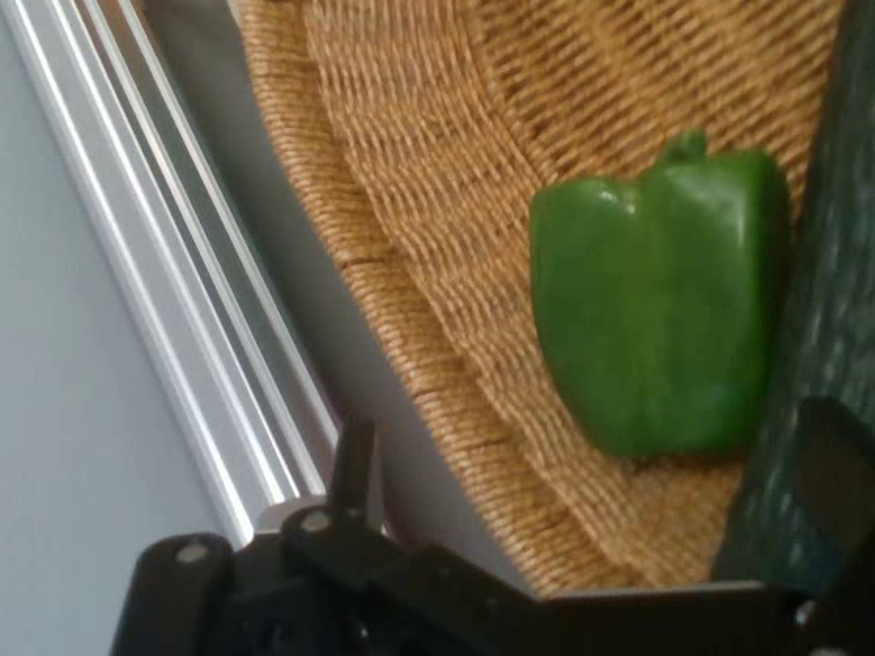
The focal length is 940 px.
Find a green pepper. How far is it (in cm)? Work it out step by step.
Location: (660, 317)
Edge pixels: (656, 161), (666, 456)
Size in the image = sqrt((666 - 656)**2 + (456 - 161)**2) = 295 px
Actual size ~ 7.4 cm
Distance = focal length * actual size / size in the image = 940 * 7.4 / 295 = 23.6 cm
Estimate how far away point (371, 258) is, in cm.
28.2
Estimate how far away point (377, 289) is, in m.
0.277
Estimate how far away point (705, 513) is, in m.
0.267
